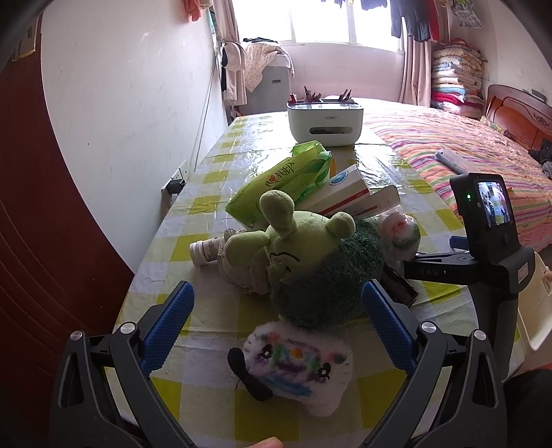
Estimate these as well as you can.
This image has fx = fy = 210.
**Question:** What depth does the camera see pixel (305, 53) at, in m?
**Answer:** 1.924m

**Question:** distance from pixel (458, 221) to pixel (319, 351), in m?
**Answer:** 0.349m

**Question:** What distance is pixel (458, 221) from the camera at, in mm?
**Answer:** 284mm

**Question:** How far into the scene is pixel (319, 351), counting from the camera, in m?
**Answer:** 0.136m

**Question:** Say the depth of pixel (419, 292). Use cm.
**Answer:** 20.6cm

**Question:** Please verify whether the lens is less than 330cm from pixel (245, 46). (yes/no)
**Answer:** yes

